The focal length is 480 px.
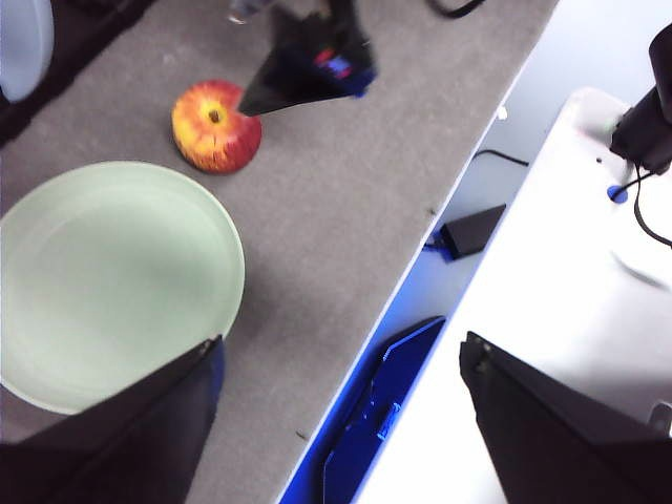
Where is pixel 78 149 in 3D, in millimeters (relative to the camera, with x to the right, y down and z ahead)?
(-236, -92, 425)

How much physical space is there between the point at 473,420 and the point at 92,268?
1.066ft

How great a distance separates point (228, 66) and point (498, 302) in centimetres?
33.4

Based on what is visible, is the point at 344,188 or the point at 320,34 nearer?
the point at 320,34

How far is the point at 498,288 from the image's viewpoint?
0.402 meters

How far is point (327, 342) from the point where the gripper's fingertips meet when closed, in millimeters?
256

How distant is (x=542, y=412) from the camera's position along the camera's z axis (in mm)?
90

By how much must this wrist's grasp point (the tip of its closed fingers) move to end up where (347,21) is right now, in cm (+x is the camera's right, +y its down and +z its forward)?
(0.2, -17.2, 16.8)

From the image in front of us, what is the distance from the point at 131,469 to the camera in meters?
0.085

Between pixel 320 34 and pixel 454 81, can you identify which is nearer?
pixel 320 34

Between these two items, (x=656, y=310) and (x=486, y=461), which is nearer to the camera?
(x=486, y=461)

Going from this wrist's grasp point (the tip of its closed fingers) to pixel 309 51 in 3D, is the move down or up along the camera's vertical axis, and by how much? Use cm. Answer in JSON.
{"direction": "up", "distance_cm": 15.2}

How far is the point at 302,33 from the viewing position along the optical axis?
0.301m

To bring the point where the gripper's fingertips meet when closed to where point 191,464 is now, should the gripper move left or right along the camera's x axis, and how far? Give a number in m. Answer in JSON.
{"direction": "left", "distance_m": 0.035}

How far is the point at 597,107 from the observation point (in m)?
0.466

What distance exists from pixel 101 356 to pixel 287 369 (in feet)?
0.461

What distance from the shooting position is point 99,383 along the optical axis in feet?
1.169

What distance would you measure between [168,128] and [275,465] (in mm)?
305

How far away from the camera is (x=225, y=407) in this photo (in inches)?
14.28

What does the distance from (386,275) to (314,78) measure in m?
0.173

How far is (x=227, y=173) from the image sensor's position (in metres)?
0.427

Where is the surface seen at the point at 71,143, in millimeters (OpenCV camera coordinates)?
(-243, -98, 428)

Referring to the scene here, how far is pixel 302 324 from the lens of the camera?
1.271 ft

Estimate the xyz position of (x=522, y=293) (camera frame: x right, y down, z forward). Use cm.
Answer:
(15.0, 3.4, 40.3)

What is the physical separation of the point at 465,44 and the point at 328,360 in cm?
35.0

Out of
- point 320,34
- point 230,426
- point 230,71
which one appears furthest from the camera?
point 230,71

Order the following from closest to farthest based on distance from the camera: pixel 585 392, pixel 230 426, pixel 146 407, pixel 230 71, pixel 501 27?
pixel 146 407, pixel 230 426, pixel 585 392, pixel 230 71, pixel 501 27
